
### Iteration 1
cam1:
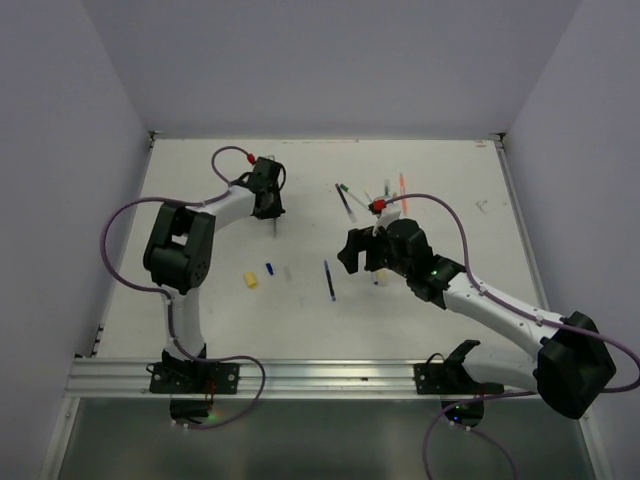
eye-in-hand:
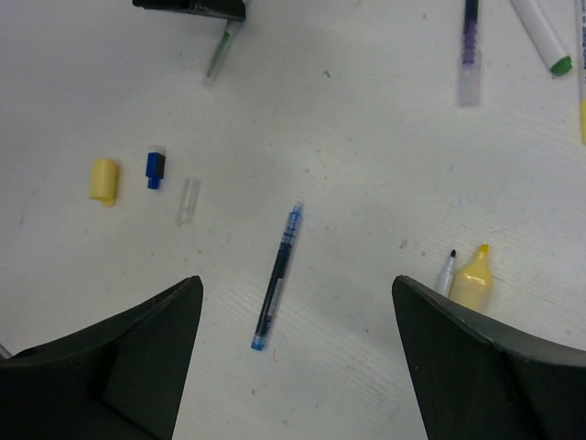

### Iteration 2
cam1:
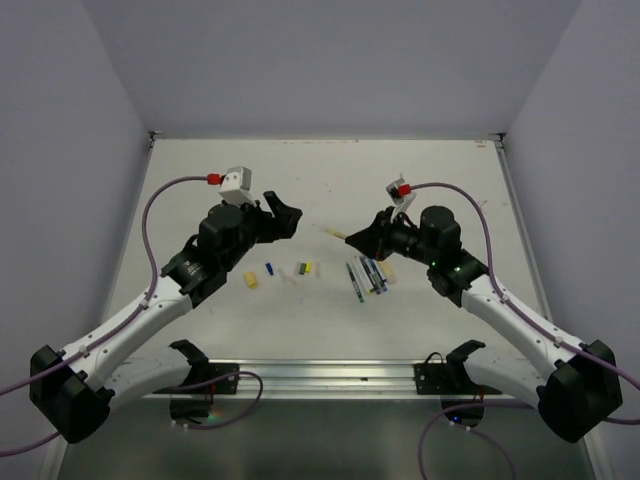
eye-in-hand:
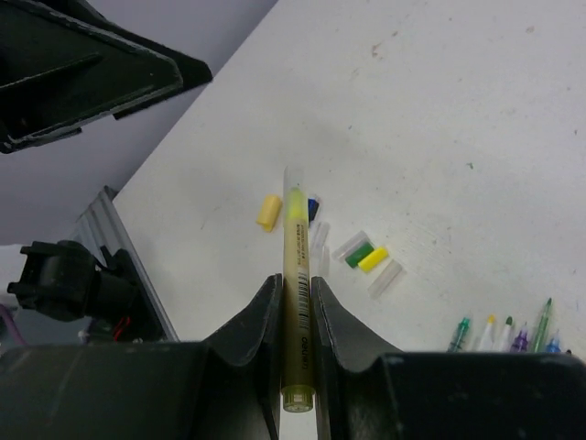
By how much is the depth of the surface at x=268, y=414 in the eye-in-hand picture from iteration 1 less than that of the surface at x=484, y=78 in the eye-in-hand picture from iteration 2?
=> 115 millimeters
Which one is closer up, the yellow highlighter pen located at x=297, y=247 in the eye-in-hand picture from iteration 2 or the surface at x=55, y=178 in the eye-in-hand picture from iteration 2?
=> The yellow highlighter pen located at x=297, y=247 in the eye-in-hand picture from iteration 2
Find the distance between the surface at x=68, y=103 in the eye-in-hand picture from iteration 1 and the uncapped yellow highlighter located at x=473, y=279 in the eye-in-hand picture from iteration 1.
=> Approximately 444 millimeters
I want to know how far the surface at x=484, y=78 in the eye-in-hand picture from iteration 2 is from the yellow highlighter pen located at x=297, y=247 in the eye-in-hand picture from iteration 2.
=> Approximately 355 millimeters
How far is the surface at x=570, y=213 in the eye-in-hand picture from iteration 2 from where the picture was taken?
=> Approximately 295 millimeters
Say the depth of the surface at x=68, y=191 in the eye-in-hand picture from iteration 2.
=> Approximately 679 millimeters
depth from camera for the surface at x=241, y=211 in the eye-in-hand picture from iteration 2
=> Approximately 497 millimeters
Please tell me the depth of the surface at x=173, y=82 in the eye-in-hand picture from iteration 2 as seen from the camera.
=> Approximately 167 millimeters
